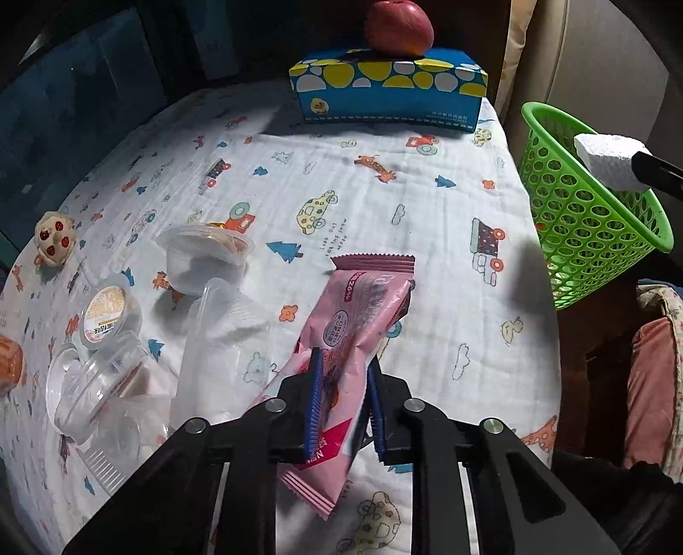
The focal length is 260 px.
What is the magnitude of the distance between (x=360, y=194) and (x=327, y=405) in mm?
172

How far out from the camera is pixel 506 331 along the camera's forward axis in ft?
0.458

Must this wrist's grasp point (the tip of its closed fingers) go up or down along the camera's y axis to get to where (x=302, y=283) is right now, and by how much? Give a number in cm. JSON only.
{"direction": "up", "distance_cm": 3.9}

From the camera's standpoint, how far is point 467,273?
0.535 ft

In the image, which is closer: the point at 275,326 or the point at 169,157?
the point at 275,326

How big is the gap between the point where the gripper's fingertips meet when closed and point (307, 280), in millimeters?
66

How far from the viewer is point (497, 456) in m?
0.050

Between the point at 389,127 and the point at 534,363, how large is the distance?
280 millimetres

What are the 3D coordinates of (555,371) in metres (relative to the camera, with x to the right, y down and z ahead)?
(0.136, 0.052, 0.120)

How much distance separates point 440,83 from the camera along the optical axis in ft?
0.653

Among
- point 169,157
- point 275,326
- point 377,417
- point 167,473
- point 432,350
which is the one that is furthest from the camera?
point 169,157

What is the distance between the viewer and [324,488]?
7.6cm

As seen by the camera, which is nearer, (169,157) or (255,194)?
(255,194)

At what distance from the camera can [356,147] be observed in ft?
0.812

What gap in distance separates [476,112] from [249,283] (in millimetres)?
301

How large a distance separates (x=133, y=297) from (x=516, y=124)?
976 millimetres

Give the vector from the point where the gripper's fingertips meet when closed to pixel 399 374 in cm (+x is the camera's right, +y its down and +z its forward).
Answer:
(3.3, 1.2, 0.9)

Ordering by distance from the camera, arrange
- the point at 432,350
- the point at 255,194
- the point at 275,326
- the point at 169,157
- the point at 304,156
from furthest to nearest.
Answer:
1. the point at 169,157
2. the point at 304,156
3. the point at 255,194
4. the point at 275,326
5. the point at 432,350

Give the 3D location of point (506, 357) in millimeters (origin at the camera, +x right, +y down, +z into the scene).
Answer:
(100, 40, 132)

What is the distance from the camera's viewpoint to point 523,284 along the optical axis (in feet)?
0.498

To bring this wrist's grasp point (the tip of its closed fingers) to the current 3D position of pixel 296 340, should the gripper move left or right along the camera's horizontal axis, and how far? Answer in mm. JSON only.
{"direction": "left", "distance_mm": 26}

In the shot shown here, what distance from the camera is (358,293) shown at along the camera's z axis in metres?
0.127

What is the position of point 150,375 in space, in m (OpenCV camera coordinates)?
(-0.141, 0.063, 0.151)

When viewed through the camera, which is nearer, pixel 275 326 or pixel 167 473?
pixel 167 473

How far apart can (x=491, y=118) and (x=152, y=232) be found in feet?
1.433

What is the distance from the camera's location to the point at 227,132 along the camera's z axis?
0.310m

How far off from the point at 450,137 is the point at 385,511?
337mm
